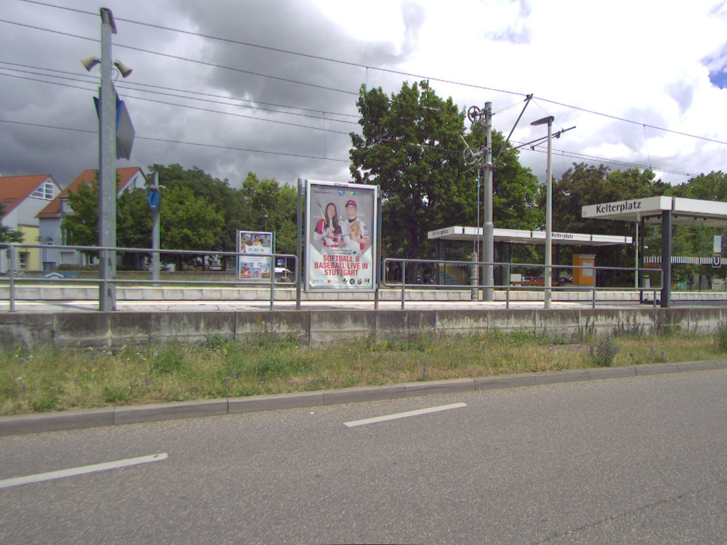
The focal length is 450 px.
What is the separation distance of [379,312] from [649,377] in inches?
168

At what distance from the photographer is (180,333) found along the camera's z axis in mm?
6729

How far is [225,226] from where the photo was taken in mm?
45692

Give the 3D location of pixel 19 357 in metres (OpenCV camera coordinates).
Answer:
(-4.50, 1.06, 5.94)

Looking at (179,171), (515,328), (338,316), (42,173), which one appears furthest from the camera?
(42,173)

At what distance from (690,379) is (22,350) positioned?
30.5ft

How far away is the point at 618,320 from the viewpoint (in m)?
9.94

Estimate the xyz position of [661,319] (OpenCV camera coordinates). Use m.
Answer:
(7.23, 1.08, 10.71)

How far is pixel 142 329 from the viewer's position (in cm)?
661

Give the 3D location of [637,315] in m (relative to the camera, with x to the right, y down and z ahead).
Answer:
(6.45, 0.97, 10.39)

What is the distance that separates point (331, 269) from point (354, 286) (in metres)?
0.52

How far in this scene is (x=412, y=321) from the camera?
8217 mm

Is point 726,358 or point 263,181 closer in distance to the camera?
point 726,358

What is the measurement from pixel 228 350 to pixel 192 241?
32.9m

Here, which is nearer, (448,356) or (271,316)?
(448,356)

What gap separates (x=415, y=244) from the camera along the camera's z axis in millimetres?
36356

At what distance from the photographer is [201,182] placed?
146ft

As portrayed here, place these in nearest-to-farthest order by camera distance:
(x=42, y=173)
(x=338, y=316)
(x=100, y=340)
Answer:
(x=100, y=340) → (x=338, y=316) → (x=42, y=173)

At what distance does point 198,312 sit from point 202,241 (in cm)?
3230

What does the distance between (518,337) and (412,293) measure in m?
9.33

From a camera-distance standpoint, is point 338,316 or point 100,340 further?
point 338,316

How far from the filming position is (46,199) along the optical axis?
191ft

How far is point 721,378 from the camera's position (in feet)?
21.8
